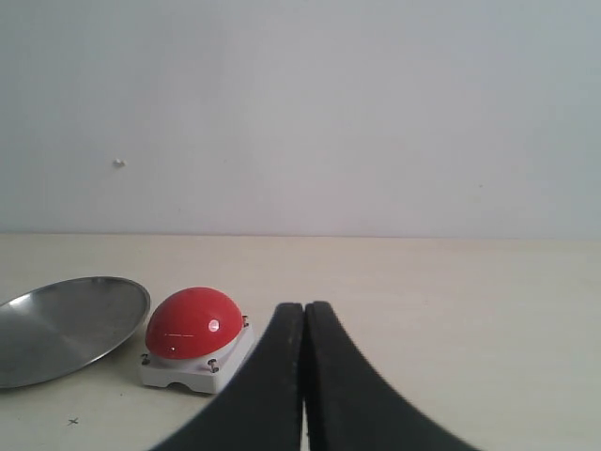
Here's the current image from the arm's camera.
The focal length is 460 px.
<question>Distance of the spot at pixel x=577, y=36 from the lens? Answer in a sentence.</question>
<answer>It's about 564 mm away.</answer>
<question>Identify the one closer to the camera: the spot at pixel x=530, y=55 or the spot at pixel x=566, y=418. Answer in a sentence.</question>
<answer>The spot at pixel x=566, y=418 is in front.</answer>
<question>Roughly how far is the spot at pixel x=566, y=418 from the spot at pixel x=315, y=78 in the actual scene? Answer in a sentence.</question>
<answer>That's roughly 475 mm.</answer>
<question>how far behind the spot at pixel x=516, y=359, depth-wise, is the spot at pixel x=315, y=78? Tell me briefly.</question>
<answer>Around 200 mm deeper.</answer>
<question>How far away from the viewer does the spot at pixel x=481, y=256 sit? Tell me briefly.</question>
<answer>629 mm.</answer>
